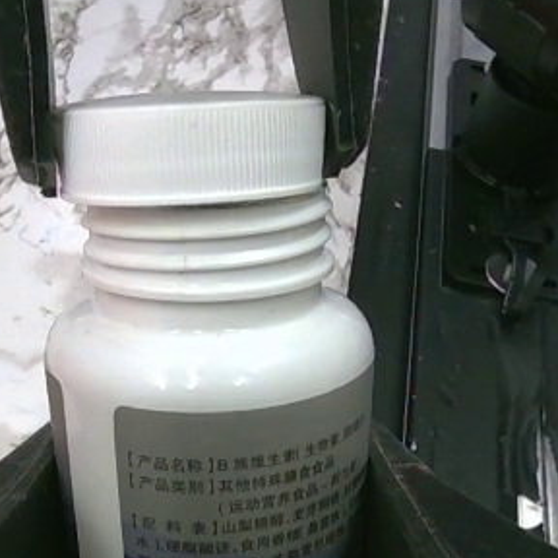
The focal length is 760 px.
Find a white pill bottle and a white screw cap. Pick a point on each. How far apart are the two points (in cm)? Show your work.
White pill bottle: at (212, 372), depth ≈ 9.6 cm
White screw cap: at (223, 148), depth ≈ 9.0 cm
Offset in the image plane ≈ 2.7 cm
Depth offset = 9.6 - 9.0 = 0.6 cm
Distance = sqrt(offset in the image plane^2 + depth offset^2) = sqrt(2.7^2 + 0.6^2) = 2.8 cm
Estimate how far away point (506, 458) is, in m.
0.338
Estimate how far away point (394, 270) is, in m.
0.402
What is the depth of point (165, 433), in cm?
9.7
